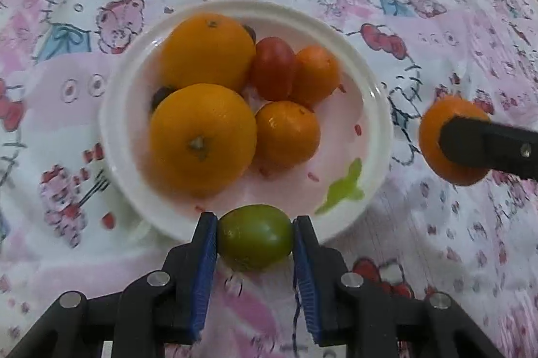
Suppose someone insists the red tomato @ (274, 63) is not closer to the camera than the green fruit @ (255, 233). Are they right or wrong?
right
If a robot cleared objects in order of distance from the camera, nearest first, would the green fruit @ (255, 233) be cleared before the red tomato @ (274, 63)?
yes
